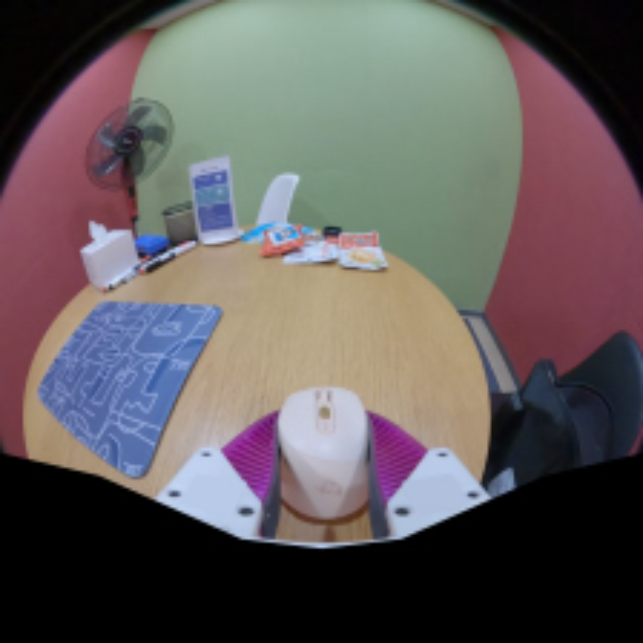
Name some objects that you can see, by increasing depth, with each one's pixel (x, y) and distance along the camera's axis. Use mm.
white sign stand: [210, 182]; 445 mm
marker pen: [167, 256]; 456 mm
blue box: [153, 245]; 462 mm
orange snack packet: [282, 239]; 465 mm
orange snack packet: [348, 239]; 509 mm
white plastic chair: [277, 202]; 906 mm

